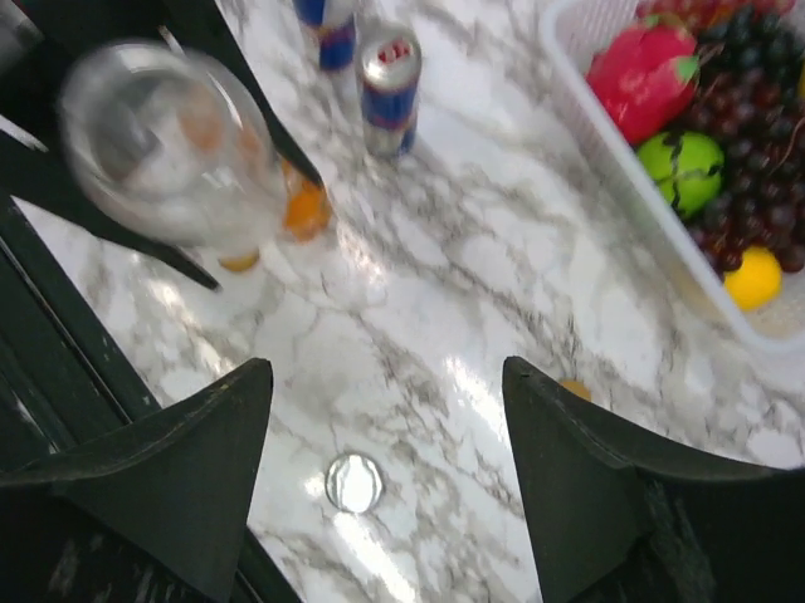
Edge to edge, the silver lid at (354, 481) spans 5.4 centimeters.
